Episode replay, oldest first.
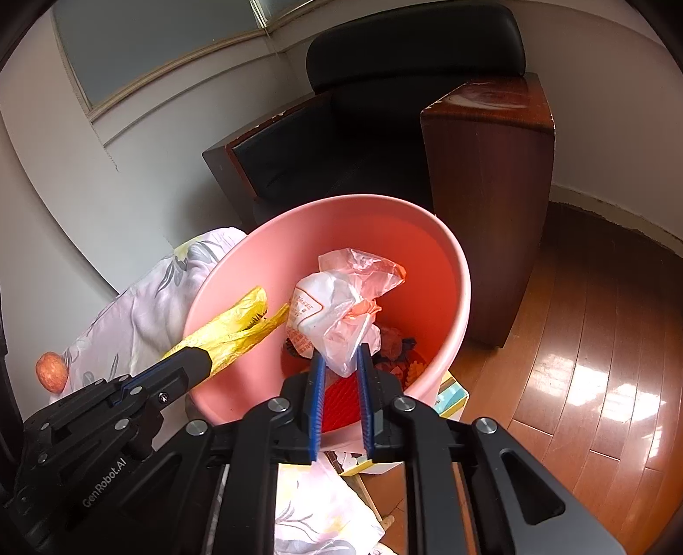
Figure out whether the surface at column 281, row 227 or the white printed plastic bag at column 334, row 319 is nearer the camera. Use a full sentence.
Pretty sure it's the white printed plastic bag at column 334, row 319.
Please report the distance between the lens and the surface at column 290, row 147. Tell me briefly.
78.1 centimetres or so.
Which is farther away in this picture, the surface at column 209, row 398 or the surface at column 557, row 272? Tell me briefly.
That would be the surface at column 557, row 272.
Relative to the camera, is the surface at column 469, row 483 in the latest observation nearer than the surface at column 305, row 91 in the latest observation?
yes
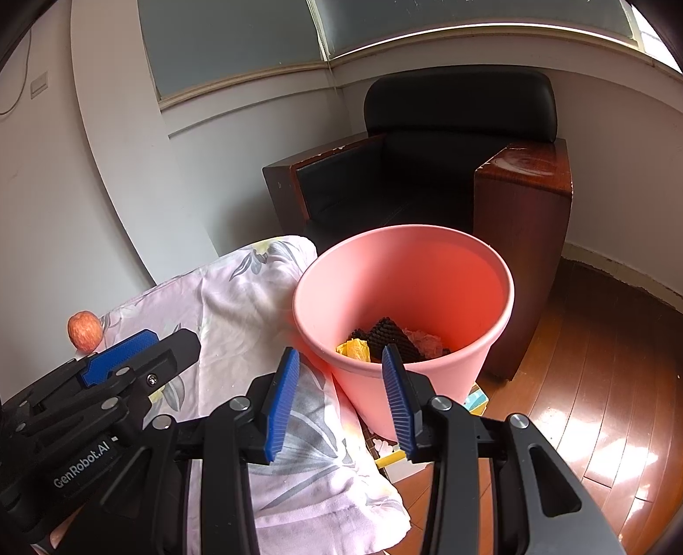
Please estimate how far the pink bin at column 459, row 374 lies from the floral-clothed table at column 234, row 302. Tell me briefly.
Looks like 29.4 centimetres.
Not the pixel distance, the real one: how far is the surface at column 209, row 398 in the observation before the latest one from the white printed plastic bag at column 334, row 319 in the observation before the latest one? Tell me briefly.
Roughly 11.4 centimetres in a straight line.
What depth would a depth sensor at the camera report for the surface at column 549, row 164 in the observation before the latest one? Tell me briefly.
Looks like 22.8 centimetres.
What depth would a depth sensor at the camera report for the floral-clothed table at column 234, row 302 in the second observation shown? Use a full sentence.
The floral-clothed table at column 234, row 302 in the second observation shown sits about 35.2 centimetres away.
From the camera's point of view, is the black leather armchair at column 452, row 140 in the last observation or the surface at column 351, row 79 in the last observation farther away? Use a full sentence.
The surface at column 351, row 79 in the last observation is the farther one.
